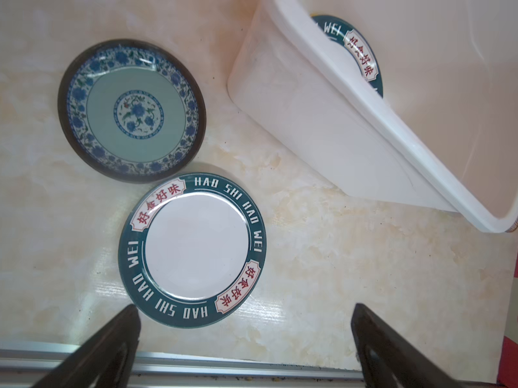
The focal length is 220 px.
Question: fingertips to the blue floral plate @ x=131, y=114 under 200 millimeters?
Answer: No

